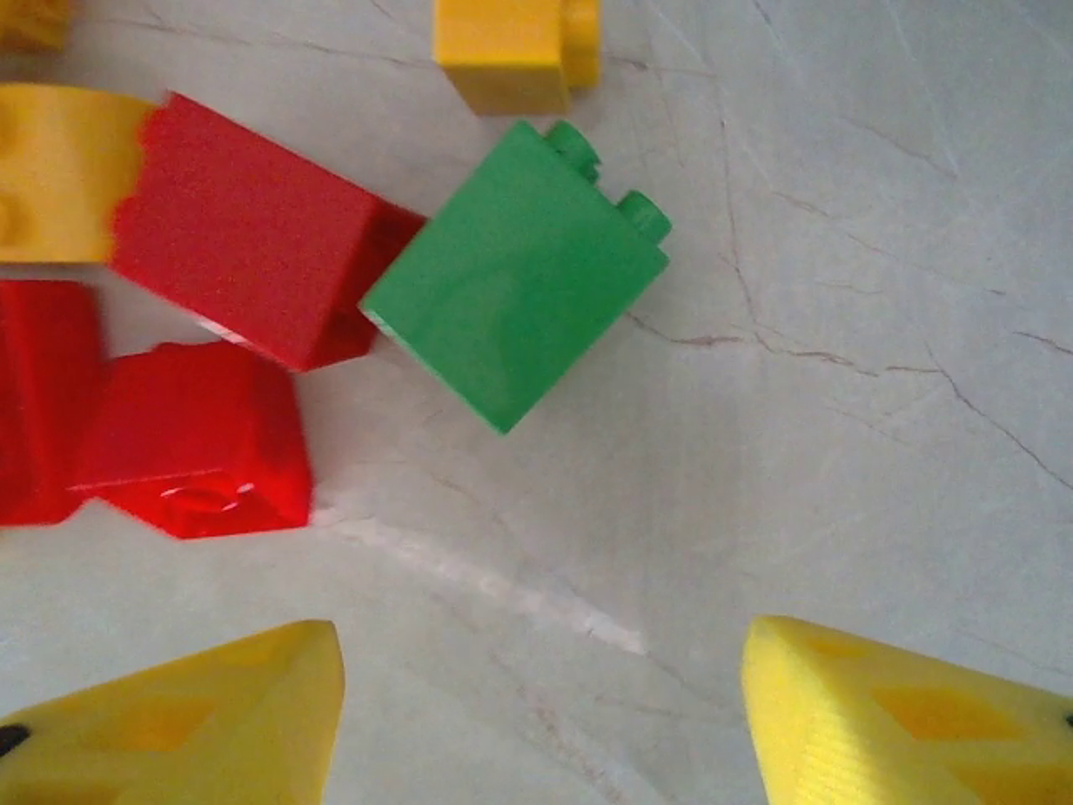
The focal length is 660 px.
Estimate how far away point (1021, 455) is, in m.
0.128
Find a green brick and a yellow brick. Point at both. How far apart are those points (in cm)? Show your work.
Green brick: pixel (527, 267), depth ≈ 10.3 cm
Yellow brick: pixel (515, 57), depth ≈ 9.7 cm
Gap in the image plane ≈ 3.0 cm
Depth gap = 10.3 - 9.7 = 0.6 cm
Straight-line distance = sqrt(gap in the image plane^2 + depth gap^2) = sqrt(3.0^2 + 0.6^2) = 3.1 cm
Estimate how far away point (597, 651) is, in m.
0.145
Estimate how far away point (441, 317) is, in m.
0.105
